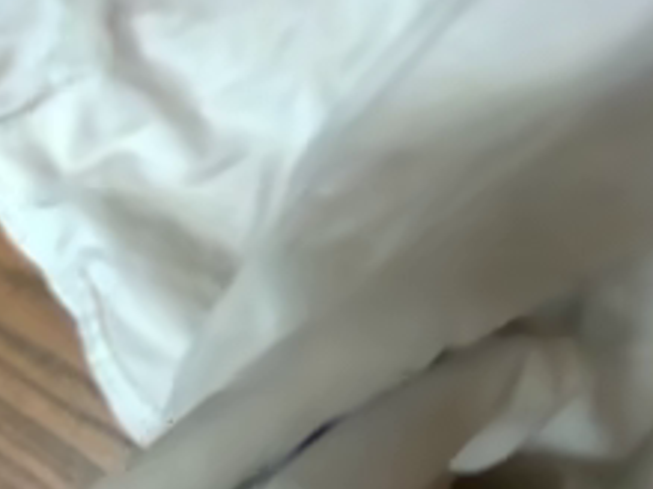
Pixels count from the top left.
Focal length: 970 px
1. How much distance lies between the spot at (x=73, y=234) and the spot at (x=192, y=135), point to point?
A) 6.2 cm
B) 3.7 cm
B)
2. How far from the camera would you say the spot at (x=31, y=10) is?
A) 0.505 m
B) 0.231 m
B)
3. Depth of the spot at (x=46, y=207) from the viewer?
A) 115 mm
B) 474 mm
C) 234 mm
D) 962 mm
C)
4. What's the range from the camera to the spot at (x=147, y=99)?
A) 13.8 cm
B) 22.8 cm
B)
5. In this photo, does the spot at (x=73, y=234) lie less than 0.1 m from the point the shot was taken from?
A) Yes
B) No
B)
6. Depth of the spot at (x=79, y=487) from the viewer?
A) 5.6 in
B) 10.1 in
B)
